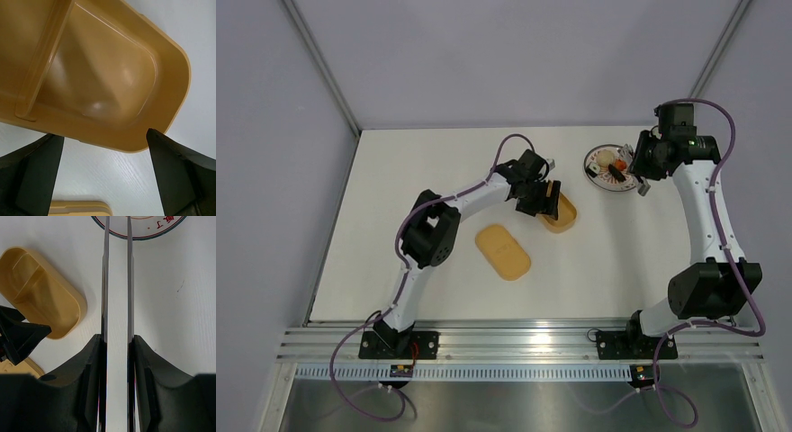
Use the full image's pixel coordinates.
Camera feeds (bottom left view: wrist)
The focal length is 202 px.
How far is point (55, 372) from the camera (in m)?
0.080
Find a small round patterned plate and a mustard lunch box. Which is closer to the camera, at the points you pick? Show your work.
Small round patterned plate: at (169, 222), depth ≈ 32.7 cm
Mustard lunch box: at (38, 297), depth ≈ 41.4 cm
Compare the depths: 32.7 < 41.4
Closer to the camera: small round patterned plate
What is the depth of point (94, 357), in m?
0.099
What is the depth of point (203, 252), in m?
0.342
